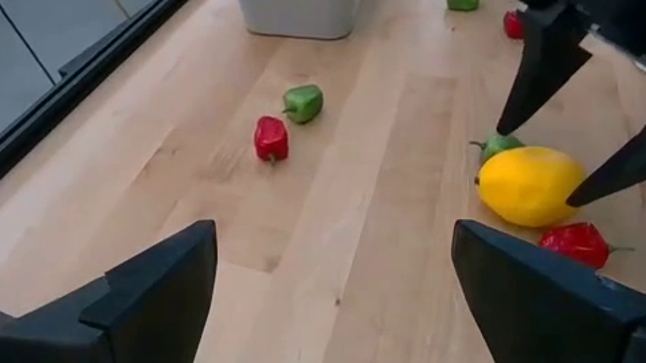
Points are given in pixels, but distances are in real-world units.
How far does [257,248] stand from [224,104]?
0.551 ft

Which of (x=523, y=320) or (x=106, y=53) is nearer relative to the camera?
(x=523, y=320)

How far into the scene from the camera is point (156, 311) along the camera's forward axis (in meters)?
0.072

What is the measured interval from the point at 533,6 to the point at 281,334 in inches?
10.06

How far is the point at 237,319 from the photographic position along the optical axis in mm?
269

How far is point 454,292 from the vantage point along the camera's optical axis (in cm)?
28.2

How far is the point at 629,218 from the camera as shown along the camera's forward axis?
1.044 feet

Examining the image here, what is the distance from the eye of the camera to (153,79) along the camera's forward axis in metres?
0.438

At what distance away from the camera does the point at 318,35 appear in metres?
0.478

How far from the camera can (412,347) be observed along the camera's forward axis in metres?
0.259

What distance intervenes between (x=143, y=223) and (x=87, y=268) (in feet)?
0.156

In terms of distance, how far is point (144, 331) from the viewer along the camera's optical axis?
2.66 inches

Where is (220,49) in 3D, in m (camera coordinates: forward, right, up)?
(0.476, -0.114, 0.147)

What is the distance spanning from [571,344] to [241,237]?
25.9 cm

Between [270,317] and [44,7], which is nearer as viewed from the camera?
[270,317]

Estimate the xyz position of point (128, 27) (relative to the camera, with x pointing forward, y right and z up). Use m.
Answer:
(0.478, -0.223, 0.175)

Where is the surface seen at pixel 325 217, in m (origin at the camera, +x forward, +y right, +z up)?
(0.321, 0.001, -0.026)

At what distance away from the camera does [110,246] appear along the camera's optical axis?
304 millimetres

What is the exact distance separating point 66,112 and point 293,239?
0.270 meters

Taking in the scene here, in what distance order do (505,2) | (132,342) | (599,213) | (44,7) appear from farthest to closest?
(44,7) → (505,2) → (599,213) → (132,342)

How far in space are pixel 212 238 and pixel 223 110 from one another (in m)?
0.320

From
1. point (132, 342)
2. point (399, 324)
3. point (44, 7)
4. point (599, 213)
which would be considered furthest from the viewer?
point (44, 7)
